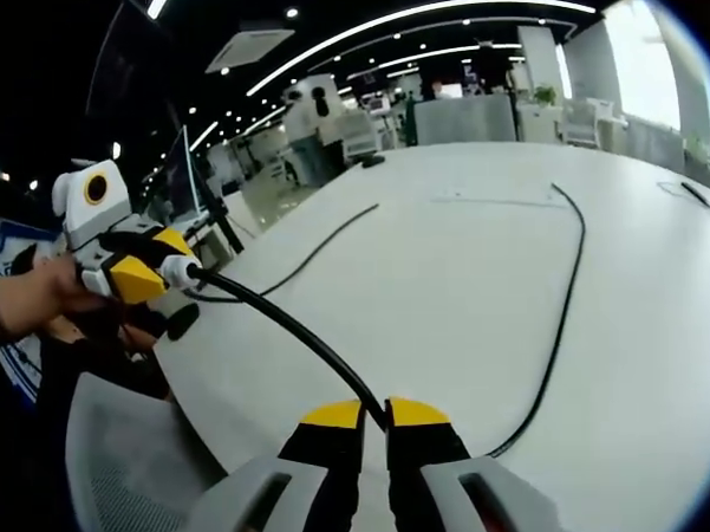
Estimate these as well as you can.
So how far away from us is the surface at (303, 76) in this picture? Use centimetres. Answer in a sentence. From where the picture was taken, the surface at (303, 76) is about 431.7 centimetres away.
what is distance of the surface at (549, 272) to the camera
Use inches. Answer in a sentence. From where the picture was taken, the surface at (549, 272) is about 9.8 inches away.
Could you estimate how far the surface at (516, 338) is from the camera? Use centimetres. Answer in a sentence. From the lens, the surface at (516, 338) is about 20.3 centimetres away.
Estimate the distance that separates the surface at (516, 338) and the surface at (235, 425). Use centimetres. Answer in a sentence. distance from the surface at (516, 338) to the surface at (235, 425) is roughly 32.0 centimetres
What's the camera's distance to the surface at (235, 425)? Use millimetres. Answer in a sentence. The depth of the surface at (235, 425) is 222 millimetres.
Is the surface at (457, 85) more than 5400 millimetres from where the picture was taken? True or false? False
